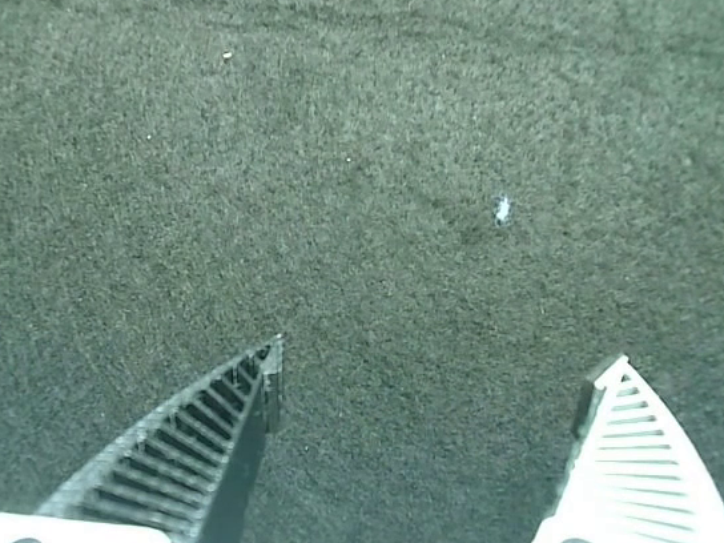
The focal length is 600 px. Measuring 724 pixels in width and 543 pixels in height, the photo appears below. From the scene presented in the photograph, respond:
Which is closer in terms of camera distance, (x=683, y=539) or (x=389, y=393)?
(x=683, y=539)

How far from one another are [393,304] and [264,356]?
0.040 m

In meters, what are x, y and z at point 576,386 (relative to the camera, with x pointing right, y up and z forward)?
(0.050, -0.027, 0.144)

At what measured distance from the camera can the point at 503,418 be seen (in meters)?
0.144

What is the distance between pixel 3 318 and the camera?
0.521 ft

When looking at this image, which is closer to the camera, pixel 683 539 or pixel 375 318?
pixel 683 539

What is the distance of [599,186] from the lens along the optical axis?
0.505ft

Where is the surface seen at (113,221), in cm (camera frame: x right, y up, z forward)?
(-6.8, 1.4, 16.3)

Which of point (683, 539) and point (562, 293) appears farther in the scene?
point (562, 293)

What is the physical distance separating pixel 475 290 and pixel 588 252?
2.9 cm

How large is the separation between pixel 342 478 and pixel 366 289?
45mm

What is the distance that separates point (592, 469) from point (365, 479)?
62 mm

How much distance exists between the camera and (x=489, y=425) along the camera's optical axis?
5.67 inches

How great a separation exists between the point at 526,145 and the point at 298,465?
9.8cm

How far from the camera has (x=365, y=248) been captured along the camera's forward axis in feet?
0.509

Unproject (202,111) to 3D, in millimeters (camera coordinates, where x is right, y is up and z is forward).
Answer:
(-45, 45, 168)

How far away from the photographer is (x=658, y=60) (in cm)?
16.0

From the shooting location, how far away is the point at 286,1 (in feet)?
0.568

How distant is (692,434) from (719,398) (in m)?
0.010

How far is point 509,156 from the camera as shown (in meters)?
0.157

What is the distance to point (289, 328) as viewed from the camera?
0.152 meters
